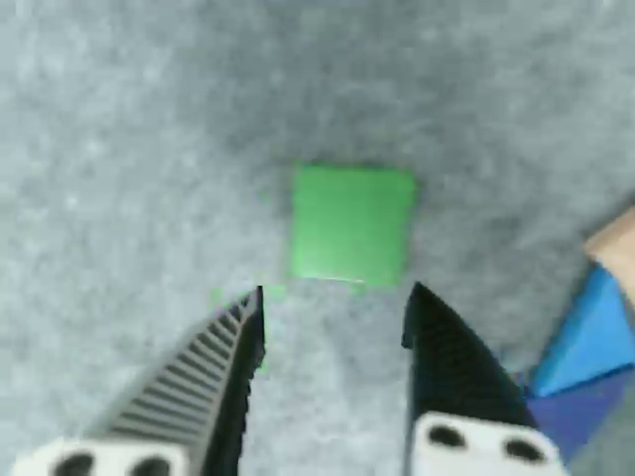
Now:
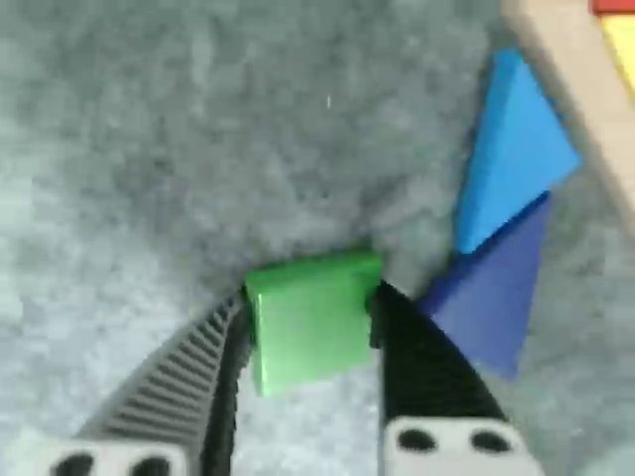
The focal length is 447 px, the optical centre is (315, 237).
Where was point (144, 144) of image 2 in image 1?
[358, 311]
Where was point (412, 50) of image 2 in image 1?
[516, 277]
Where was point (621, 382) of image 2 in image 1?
out of view
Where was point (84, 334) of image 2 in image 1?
[292, 419]
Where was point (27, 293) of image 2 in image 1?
[270, 386]
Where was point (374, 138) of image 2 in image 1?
[490, 321]
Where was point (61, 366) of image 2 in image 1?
[271, 439]
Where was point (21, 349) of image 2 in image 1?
[253, 423]
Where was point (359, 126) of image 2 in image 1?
[482, 314]
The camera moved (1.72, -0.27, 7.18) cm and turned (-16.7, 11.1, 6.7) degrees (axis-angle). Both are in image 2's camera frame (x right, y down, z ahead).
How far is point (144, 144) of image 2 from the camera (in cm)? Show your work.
Same point in image 1: (358, 311)
Lens distortion: small
With the camera's turn undone = (358, 311) rotated by (16.7, -11.1, -6.7) degrees = (271, 179)
Parallax in x = 271 - 144 = 127 px
Pixels from centre = 271 - 315 = -44 px
Depth = (focal length * move right - pixels from centre * move ahead) / parallax = (447 * 1.72 - (-44) * 7.18) / 127 = (768.84 - (-315.92)) / 127 = 1084.76 / 127 = 8.5 cm
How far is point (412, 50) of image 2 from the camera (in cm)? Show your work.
Same point in image 1: (516, 277)
Lens distortion: small
With the camera's turn undone = (516, 277) rotated by (16.7, -11.1, -6.7) degrees = (418, 129)
Parallax in y = 129 - 50 = 79 px
Pixels from centre = 129 - 237 = -108 px
Depth = (focal length * move down - pixels from centre * move ahead) / parallax = (447 * (-0.27) - (-108) * 7.18) / 79 = (-120.69 - (-775.44)) / 79 = 654.75 / 79 = 8.3 cm
